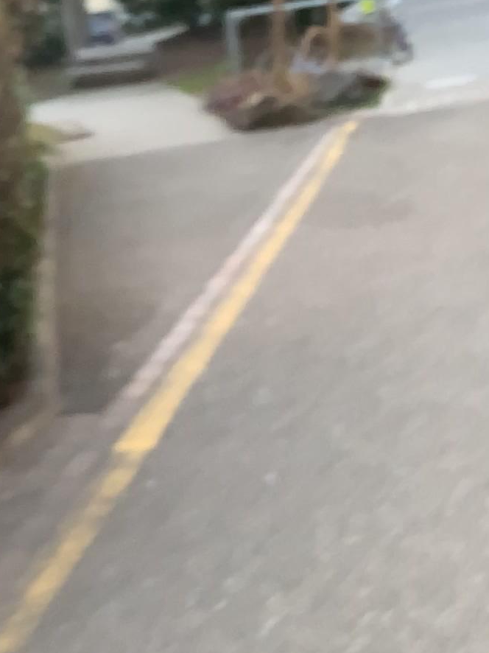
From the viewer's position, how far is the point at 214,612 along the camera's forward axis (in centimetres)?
289

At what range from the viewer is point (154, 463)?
393cm

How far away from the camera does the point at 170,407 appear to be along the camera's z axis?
14.6 feet

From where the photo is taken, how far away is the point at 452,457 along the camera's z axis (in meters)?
3.65

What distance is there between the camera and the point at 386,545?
10.3 ft

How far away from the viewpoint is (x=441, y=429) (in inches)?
152

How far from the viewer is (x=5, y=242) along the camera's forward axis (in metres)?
4.38

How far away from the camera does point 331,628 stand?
275 centimetres
